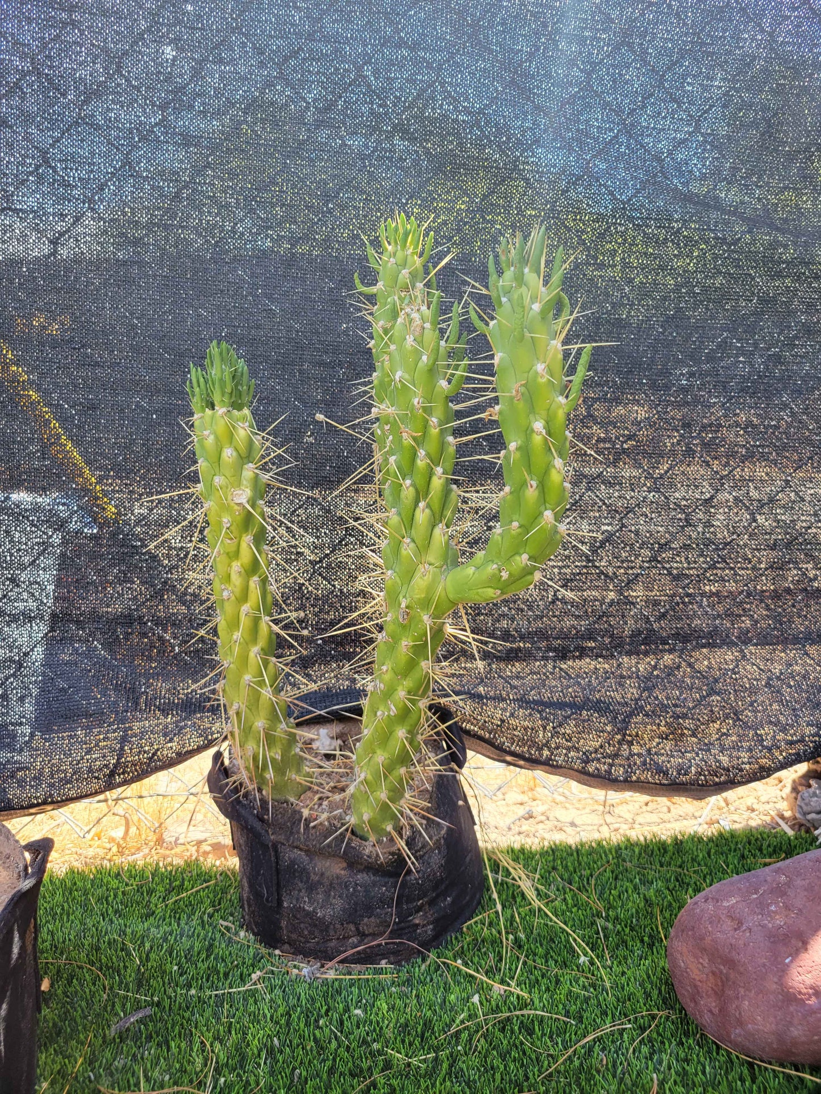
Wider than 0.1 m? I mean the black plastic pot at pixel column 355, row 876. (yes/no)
yes
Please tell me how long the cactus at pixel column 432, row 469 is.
0.544 m
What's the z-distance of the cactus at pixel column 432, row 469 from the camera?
1.106 m
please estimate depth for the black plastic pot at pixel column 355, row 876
1.253 m
